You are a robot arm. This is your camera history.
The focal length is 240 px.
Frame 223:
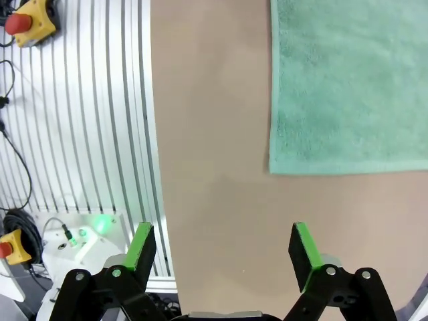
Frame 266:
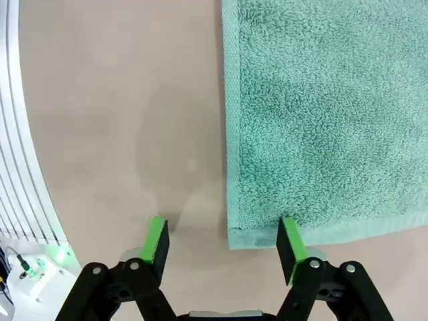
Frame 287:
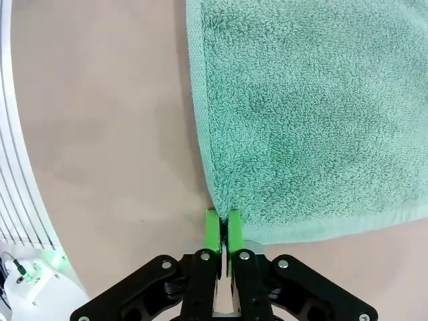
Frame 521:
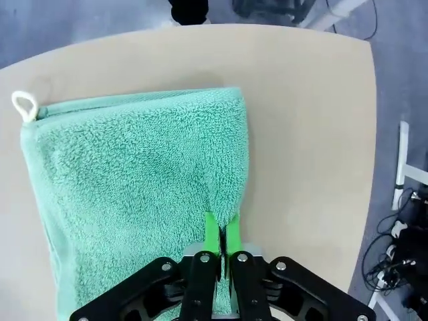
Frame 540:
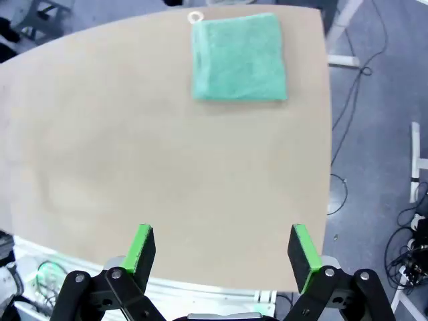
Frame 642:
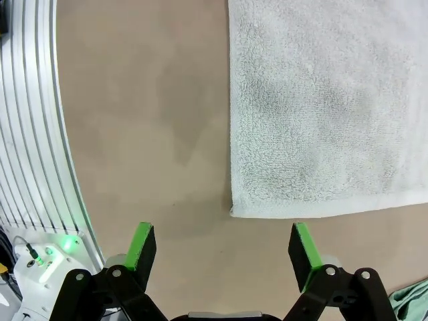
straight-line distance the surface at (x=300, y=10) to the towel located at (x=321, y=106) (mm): 70
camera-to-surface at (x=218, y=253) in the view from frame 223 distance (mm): 323
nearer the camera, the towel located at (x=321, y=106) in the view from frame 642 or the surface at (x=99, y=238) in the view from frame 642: towel located at (x=321, y=106) in the view from frame 642
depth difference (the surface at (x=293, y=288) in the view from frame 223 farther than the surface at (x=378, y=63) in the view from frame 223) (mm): 116
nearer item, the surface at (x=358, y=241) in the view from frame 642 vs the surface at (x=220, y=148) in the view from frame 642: surface at (x=220, y=148) in the view from frame 642
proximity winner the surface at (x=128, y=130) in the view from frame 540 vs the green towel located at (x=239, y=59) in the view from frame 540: green towel located at (x=239, y=59) in the view from frame 540
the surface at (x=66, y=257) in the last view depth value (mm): 383
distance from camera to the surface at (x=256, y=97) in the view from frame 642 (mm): 158
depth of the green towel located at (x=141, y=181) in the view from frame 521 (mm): 141
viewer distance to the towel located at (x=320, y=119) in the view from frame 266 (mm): 123
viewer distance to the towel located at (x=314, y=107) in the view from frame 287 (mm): 129
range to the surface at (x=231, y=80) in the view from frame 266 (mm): 116
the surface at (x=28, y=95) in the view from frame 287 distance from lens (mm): 124
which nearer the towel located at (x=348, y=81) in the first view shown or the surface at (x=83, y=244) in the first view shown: towel located at (x=348, y=81) in the first view shown
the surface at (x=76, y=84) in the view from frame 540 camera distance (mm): 498
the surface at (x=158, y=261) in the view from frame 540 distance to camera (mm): 488
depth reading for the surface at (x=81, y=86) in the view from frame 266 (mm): 119
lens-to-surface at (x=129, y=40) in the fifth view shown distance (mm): 470
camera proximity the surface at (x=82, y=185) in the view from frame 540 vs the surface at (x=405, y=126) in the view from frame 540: surface at (x=82, y=185) in the view from frame 540
